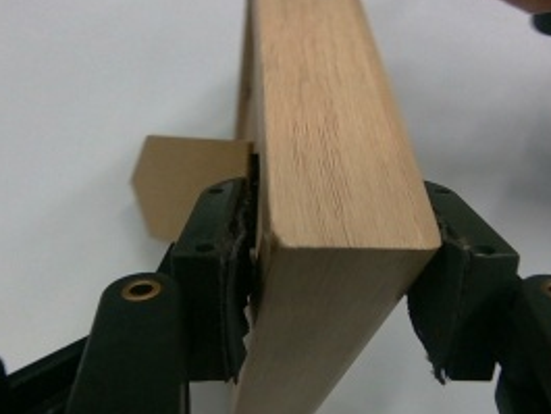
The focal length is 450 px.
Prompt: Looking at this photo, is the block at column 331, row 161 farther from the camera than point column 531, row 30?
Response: no

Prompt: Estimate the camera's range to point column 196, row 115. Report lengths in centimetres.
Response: ~26.2 cm

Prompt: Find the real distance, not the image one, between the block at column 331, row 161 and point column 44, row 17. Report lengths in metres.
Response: ~0.334 m

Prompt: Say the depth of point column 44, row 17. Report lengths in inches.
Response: ~12.8 in

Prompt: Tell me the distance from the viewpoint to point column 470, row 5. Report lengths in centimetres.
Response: ~35.1 cm

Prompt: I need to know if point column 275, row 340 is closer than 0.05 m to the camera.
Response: no

